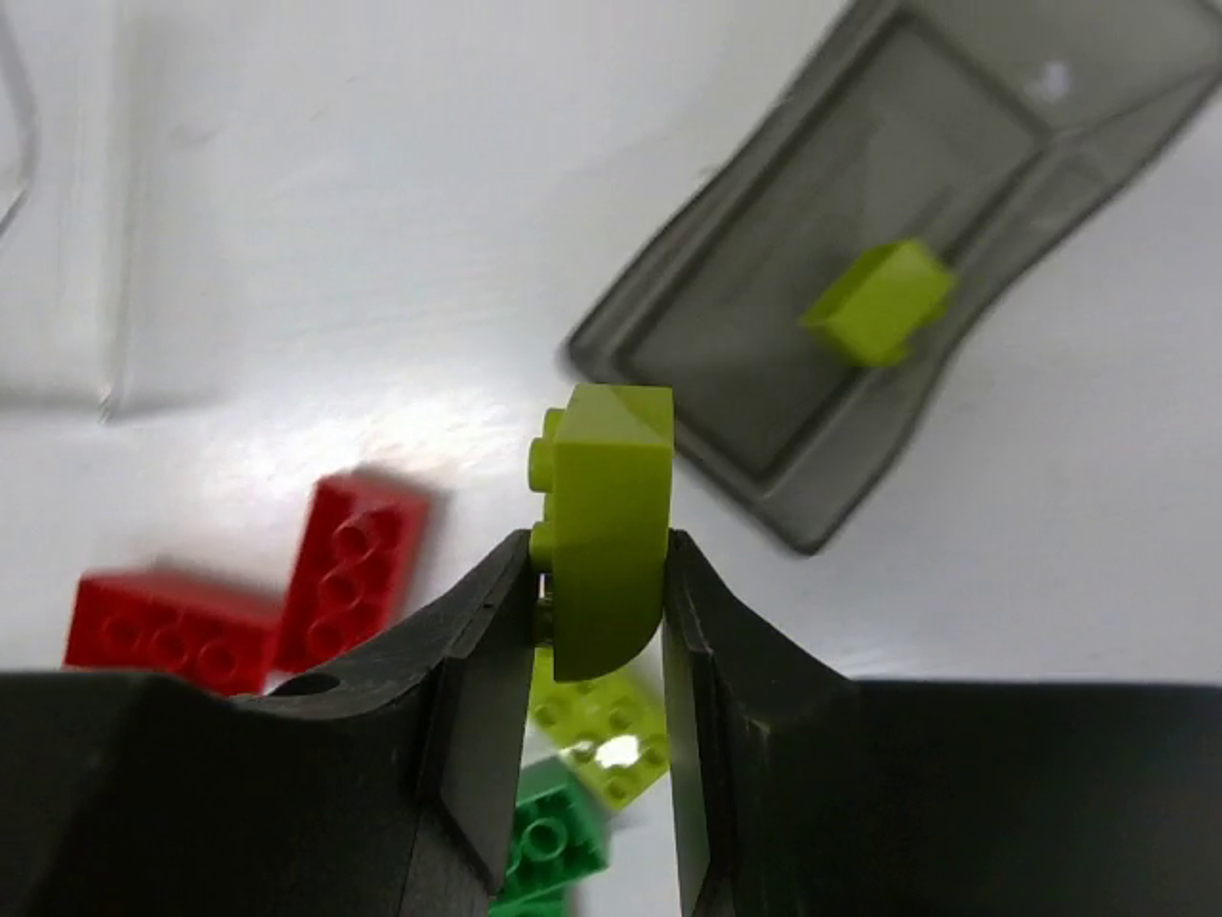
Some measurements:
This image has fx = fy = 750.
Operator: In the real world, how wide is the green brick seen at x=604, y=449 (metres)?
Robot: 0.024 metres
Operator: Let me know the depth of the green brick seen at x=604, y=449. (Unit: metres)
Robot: 0.121 metres
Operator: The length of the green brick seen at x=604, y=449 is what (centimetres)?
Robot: 5.3 centimetres
